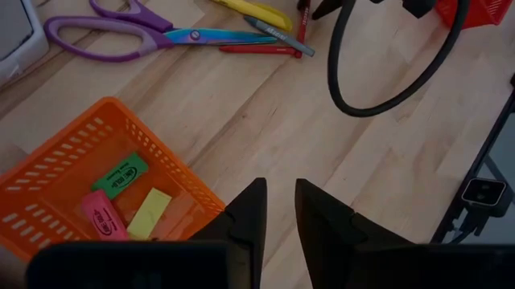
Question: Turning the photo 90 degrees so its right edge becomes the bottom, would the green eraser be below or above the gripper?
Answer: above

Question: Is a small leftward camera yaw a good way to centre the green eraser?
Answer: yes

